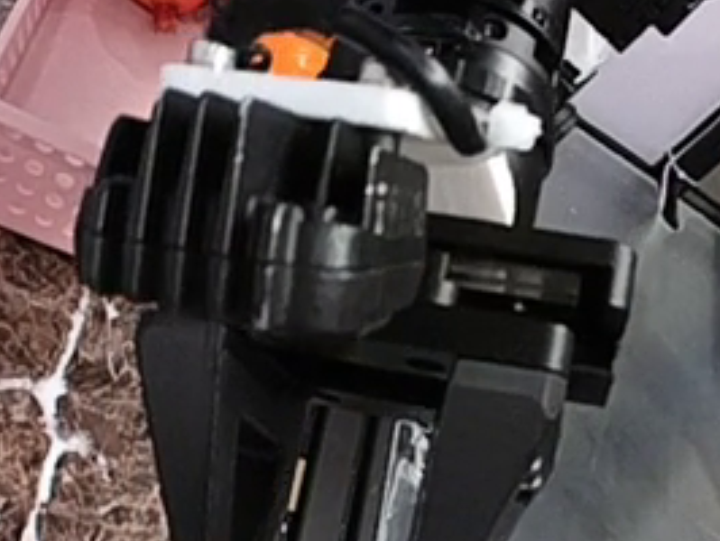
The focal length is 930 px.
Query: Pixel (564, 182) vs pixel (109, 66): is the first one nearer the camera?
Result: No.
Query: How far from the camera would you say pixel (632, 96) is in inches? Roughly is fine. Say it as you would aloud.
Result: Thirty-one inches.
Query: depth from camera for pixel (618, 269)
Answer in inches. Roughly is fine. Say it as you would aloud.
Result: Seven inches.
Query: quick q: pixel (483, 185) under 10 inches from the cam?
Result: Yes.
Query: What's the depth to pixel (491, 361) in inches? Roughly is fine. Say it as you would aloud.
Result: Six inches.
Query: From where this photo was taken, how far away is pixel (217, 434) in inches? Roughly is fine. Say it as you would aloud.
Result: Seven inches.
